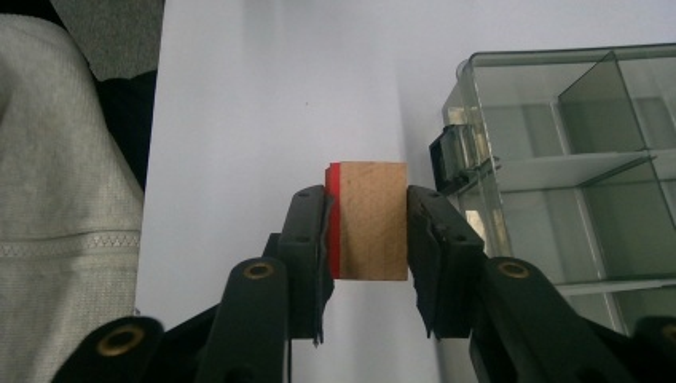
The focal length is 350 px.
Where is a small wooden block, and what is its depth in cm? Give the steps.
Pixel: (367, 232)
Edges: (366, 163), (368, 279)
Apparent span = sqrt((368 - 366)**2 + (279 - 163)**2) = 116 px
Actual span ~ 2.9 cm
Distance from the camera = focal length * actual span / apparent span = 350 * 2.9 / 116 = 8.8 cm
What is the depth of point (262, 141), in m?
0.17
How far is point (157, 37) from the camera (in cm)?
95.9
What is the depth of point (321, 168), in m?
0.17
